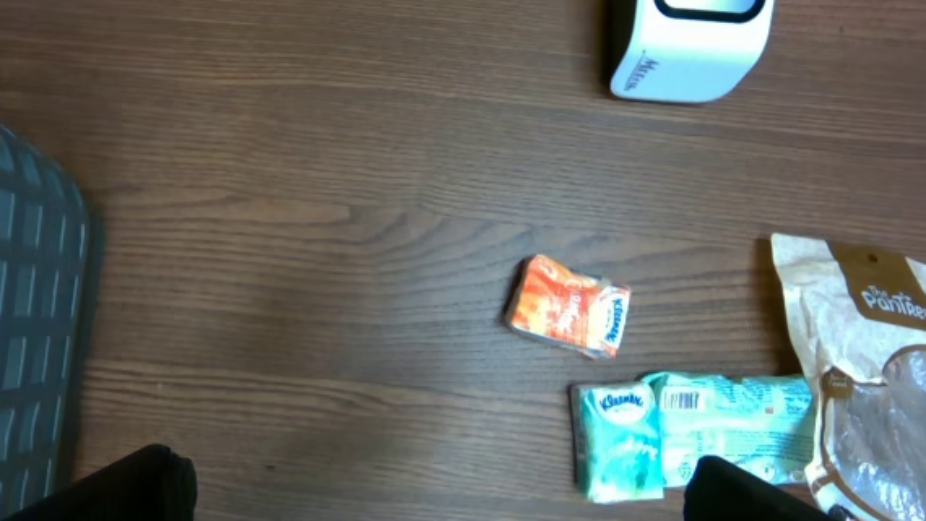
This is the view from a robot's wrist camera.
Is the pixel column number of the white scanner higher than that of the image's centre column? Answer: yes
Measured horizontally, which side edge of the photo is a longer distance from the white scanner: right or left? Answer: left
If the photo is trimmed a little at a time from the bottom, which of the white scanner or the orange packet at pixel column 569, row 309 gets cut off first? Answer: the orange packet
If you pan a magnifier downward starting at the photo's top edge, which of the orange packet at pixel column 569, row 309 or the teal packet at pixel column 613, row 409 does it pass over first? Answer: the orange packet
